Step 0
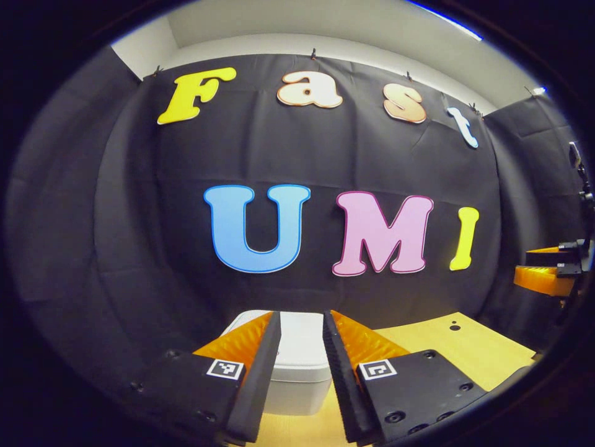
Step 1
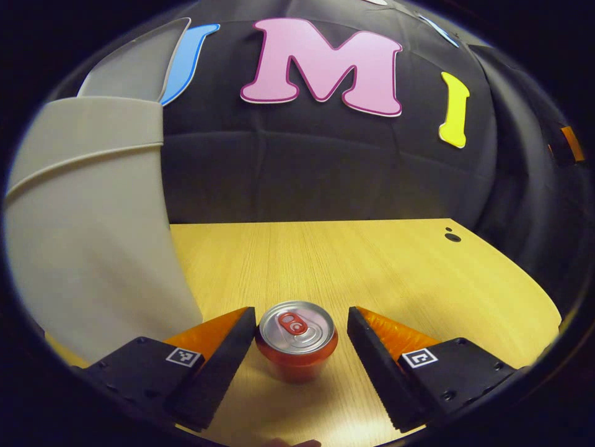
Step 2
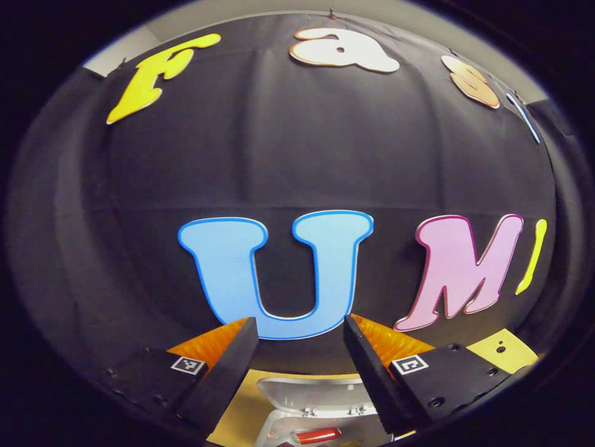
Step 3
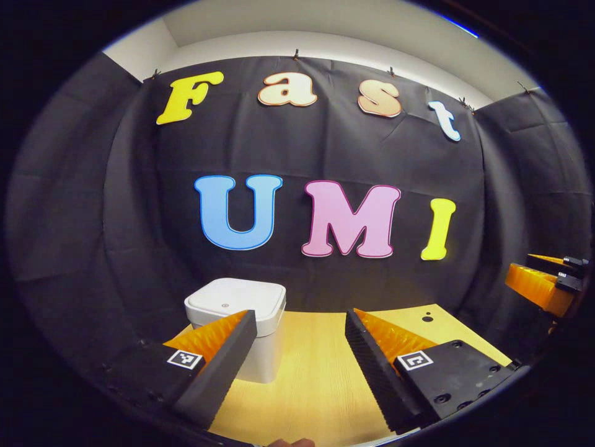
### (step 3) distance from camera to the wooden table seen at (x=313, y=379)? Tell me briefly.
Estimated at 41.9 cm.

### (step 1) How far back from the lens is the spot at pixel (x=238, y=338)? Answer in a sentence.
I'd say 10.4 cm.

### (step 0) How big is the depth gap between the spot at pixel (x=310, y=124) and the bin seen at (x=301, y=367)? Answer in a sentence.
It's 37.8 cm farther away.

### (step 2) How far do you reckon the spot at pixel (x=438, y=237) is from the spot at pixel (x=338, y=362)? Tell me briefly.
roughly 43.2 cm

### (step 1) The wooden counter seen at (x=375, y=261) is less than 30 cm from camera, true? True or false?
false

